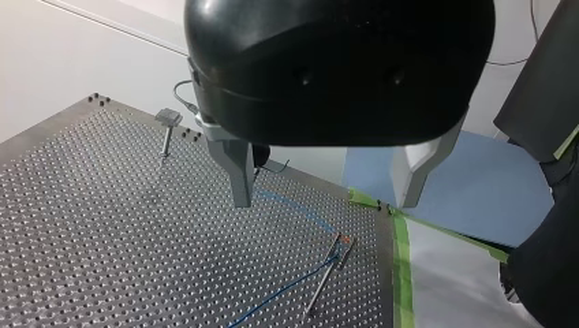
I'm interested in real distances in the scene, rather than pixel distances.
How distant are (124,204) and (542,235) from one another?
0.92 meters

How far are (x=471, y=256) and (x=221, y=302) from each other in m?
0.68

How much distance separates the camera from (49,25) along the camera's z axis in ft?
4.81

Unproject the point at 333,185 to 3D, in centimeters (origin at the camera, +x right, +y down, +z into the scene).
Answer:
(10.4, 2.2, 108.6)

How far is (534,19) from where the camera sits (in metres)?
1.42

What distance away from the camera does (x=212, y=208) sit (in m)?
0.83

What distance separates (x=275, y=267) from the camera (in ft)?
2.47

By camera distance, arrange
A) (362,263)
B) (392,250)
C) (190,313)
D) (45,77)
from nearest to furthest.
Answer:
1. (190,313)
2. (362,263)
3. (392,250)
4. (45,77)

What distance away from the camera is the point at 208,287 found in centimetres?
66.2

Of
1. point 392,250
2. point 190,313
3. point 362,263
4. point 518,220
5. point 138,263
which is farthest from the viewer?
point 518,220

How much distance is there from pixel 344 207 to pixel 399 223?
0.487ft

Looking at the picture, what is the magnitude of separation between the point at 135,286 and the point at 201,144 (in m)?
0.48

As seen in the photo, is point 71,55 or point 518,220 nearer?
point 518,220

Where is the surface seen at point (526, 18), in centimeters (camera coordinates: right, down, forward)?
(78.9, -53.9, 141.4)

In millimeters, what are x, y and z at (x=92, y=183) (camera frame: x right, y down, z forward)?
(-374, 13, 772)

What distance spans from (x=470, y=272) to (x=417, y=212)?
0.715ft

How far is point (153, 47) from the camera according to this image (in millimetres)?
1447

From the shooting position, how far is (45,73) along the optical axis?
156.2 cm

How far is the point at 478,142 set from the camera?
146.2cm

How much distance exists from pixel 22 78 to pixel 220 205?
123.5 centimetres

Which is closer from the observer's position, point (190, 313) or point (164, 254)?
point (190, 313)

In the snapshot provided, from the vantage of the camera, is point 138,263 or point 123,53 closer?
point 138,263

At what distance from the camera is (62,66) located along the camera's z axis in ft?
5.04
